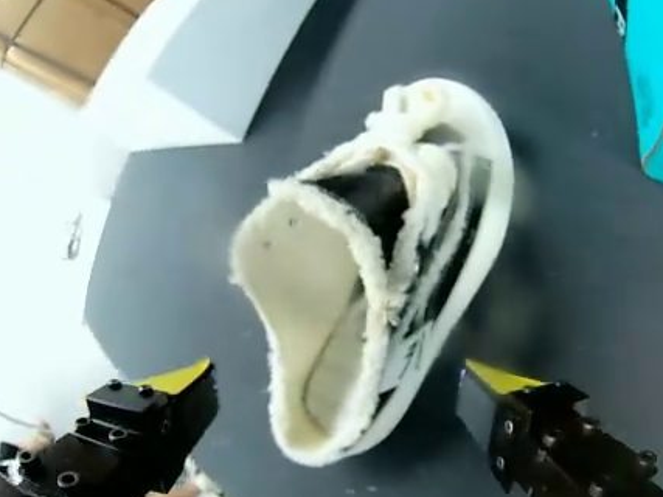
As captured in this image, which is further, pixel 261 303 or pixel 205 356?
pixel 205 356

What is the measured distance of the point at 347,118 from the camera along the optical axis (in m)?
0.283

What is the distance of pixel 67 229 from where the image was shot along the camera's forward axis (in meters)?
1.093

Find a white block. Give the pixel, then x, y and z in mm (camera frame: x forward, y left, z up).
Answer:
[211, 41], at (284, 129, 221)

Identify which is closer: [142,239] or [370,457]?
[370,457]

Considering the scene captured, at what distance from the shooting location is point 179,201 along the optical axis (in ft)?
1.294

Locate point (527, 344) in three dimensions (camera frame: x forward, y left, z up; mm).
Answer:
(165, -116, -57)

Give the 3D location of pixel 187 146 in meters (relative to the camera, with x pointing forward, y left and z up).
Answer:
(0.426, 0.208, 0.146)

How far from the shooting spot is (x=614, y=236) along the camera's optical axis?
149 millimetres

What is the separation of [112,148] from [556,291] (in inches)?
61.42

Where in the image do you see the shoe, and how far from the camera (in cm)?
[371, 289], 11.0 cm

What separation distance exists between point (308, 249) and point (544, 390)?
0.441ft

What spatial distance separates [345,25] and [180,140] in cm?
26.5

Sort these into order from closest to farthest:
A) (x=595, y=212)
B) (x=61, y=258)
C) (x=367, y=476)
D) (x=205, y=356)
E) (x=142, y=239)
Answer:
(x=595, y=212), (x=367, y=476), (x=205, y=356), (x=142, y=239), (x=61, y=258)

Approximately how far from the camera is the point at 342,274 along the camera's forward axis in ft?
0.627

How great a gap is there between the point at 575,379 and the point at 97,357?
185.6 cm

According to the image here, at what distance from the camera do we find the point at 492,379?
0.090 meters

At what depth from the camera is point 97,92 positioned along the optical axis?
43.7 centimetres

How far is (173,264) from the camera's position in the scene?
36.7cm
